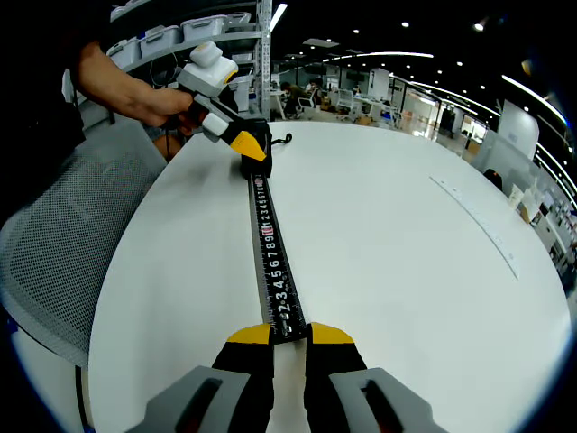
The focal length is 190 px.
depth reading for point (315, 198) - 24.2 centimetres.
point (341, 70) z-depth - 400.9 centimetres.
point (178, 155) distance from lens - 39.2 centimetres.
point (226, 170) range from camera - 30.5 centimetres.
